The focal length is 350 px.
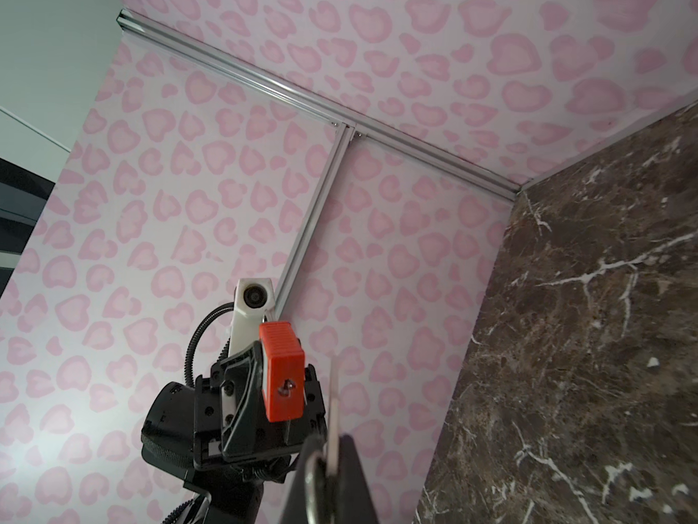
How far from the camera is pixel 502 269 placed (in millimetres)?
697

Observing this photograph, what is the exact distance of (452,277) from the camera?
2.617 ft

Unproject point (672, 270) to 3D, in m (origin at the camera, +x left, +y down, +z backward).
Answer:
(-0.322, 0.007, -0.371)

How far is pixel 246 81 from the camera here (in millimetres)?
772

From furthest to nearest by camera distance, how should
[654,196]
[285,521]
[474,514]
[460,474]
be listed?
[460,474], [474,514], [654,196], [285,521]

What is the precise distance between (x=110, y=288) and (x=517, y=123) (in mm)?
854

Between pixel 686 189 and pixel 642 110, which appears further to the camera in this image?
pixel 642 110

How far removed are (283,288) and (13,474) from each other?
2.087 feet

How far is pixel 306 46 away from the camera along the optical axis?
0.645 meters

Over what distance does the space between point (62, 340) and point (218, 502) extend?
0.613m

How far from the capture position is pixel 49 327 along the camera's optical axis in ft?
2.261

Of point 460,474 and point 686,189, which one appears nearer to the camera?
point 686,189

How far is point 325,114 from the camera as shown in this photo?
0.769 m

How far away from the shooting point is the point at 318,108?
2.515 ft

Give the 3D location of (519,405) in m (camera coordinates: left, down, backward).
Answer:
(-0.238, 0.189, -0.509)

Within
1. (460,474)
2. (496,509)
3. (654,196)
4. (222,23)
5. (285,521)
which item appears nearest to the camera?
(285,521)

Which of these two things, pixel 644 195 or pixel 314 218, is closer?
pixel 644 195

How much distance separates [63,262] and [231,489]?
2.162 feet

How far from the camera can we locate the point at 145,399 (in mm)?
698

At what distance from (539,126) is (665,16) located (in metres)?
0.220

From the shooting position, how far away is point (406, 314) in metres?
0.780

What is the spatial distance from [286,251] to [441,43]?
0.460 m

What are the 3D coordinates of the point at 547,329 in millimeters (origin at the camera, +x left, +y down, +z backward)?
(-279, 89, -512)
